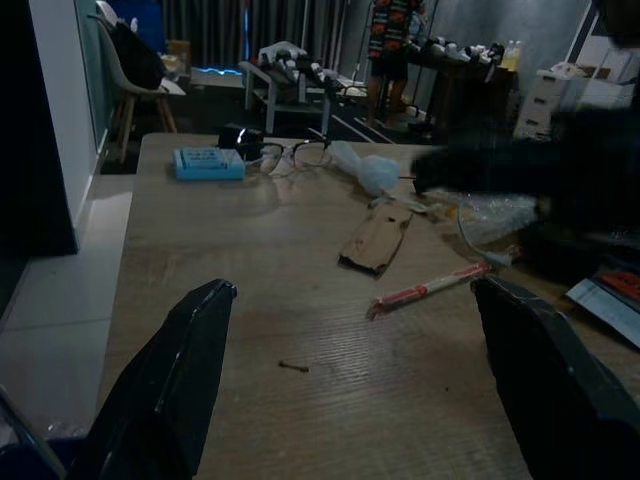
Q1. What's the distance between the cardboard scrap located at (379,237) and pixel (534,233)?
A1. ~156 mm

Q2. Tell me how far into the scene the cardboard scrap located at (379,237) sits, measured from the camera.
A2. ~393 mm

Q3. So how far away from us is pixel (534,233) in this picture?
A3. ~406 mm

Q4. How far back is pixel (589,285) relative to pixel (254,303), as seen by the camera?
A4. ~78 mm

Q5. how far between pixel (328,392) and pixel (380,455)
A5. ~43 mm

